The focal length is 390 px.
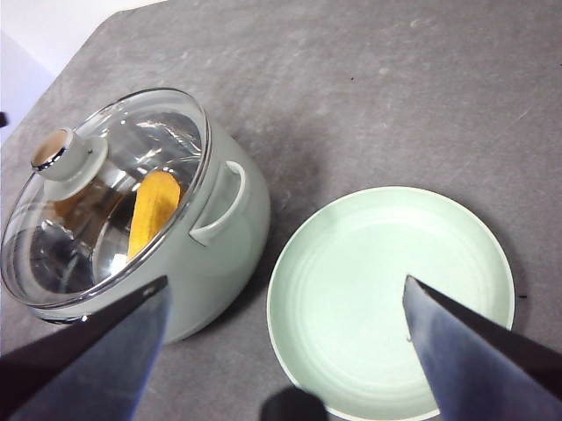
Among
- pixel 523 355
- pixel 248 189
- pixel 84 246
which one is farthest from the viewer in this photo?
pixel 84 246

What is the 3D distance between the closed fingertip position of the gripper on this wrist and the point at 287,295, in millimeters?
248

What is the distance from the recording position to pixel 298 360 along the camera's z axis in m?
0.337

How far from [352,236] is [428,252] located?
73mm

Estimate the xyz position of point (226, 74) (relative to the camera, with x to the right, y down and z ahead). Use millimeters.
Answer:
(-100, -220, 648)

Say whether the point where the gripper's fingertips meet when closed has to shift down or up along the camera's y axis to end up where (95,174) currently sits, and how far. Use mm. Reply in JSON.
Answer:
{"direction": "up", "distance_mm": 56}

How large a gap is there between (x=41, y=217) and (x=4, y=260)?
55 mm

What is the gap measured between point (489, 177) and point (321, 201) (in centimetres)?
16.4

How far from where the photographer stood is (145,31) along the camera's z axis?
0.892 metres

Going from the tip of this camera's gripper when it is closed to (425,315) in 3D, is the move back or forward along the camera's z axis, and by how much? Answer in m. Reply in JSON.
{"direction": "back", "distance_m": 0.019}

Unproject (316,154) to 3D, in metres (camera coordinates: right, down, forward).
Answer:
(0.034, -0.065, 0.472)

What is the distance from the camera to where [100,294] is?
30.4 centimetres

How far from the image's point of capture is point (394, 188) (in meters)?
0.370

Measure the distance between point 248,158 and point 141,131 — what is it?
13.3 centimetres

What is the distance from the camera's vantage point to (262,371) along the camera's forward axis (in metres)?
0.362

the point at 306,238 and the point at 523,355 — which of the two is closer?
the point at 523,355

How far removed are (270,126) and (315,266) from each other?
22.9cm

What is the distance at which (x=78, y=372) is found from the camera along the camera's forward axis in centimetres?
8.1

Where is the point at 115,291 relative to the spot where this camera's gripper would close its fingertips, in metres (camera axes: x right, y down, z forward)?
(-0.133, 0.038, 0.173)

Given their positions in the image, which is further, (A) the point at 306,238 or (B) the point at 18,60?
(B) the point at 18,60

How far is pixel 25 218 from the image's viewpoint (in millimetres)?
398

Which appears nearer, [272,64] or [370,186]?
[370,186]

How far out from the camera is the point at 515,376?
0.079 metres

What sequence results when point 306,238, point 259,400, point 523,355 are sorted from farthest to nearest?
point 306,238
point 259,400
point 523,355

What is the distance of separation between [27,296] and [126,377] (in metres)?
0.307

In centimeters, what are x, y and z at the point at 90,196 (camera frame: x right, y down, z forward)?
(-21.8, -1.5, 44.0)

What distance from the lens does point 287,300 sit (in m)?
0.373
